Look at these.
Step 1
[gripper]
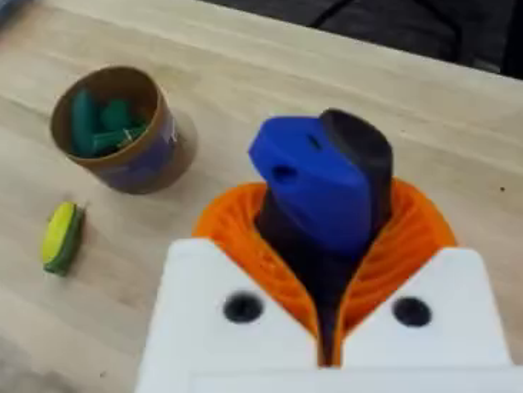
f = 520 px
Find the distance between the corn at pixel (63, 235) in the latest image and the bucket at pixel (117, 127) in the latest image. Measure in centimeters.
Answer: 15
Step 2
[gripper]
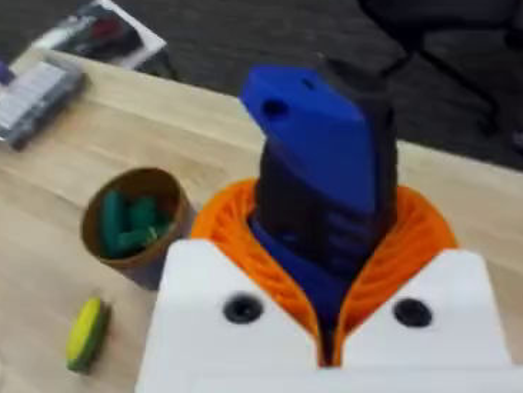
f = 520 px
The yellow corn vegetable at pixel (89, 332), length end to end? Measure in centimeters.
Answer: 9
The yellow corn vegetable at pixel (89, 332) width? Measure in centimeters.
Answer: 4
